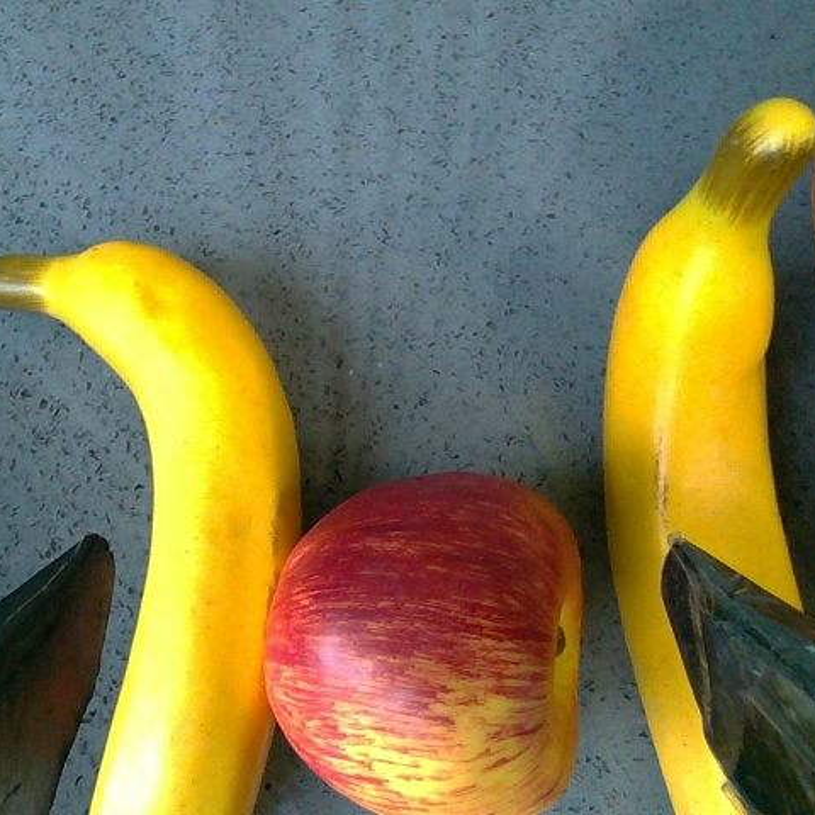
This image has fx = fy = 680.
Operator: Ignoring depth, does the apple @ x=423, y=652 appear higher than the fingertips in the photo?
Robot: No
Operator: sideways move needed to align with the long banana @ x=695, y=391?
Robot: Right by 8.3 cm
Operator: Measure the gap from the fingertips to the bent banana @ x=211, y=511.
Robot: Approximately 7.1 cm
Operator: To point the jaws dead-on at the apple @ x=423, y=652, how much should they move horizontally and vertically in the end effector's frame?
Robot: Right by 1.0 cm; down by 2.8 cm
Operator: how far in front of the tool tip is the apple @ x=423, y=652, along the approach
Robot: Approximately 0.6 cm
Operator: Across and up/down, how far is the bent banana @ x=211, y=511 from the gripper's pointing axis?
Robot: Left by 3.5 cm; down by 3.2 cm
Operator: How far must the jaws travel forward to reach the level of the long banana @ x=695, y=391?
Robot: Approximately 6.9 cm
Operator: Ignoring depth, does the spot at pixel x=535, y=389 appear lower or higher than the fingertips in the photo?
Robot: Higher
